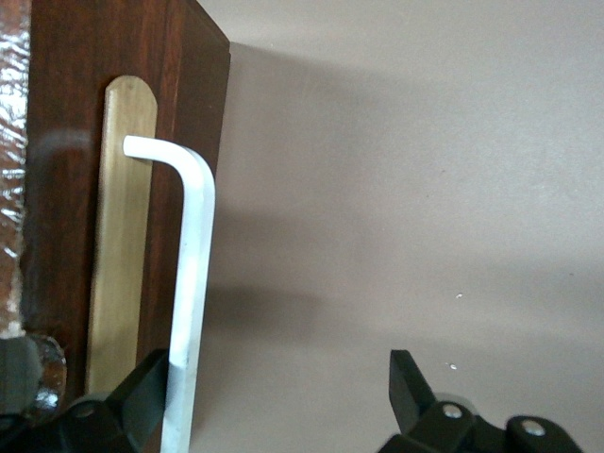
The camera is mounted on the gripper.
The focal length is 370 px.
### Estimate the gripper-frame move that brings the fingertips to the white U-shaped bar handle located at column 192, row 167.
You'd move 0.031 metres left, 0.088 metres up and 0.022 metres back.

